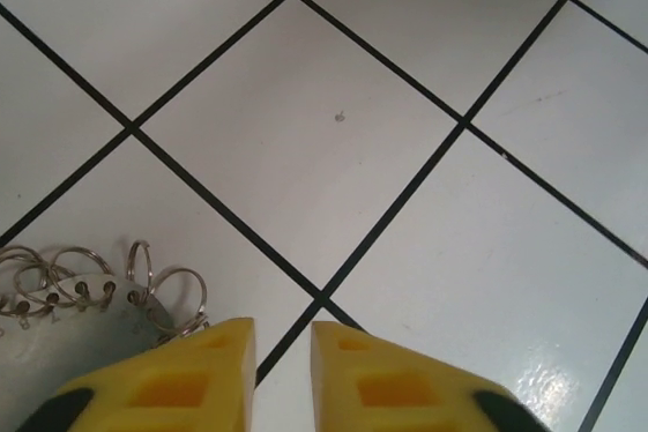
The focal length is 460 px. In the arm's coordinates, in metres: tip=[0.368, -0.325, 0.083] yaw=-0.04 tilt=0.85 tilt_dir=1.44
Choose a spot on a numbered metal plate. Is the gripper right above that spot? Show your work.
Numbered metal plate: pixel (13, 360)
Going straight down, the gripper lands at: (259, 349)
Gap right in the image: about -0.083 m
Gap up in the image: about -0.004 m
Image right, in the arm's axes = (cos(yaw), sin(yaw)) = (cos(-0.04), sin(-0.04)) = (0.999, -0.040)
Image up, in the arm's axes = (-sin(yaw), cos(yaw)) = (0.040, 0.999)
Move = gap right * image right + gap up * image up = -0.083 * (0.999, -0.040) + (-0.004) * (0.040, 0.999) = (-0.083, -0.001) m
New position = tip + move = (0.368, -0.325) + (-0.083, -0.001) = (0.285, -0.326) m
Length of the move = sqrt((-0.083)^2 + (-0.001)^2) = 0.083 m
Lined up (within 0.02 m)? 0.083 >= 0.02, so no
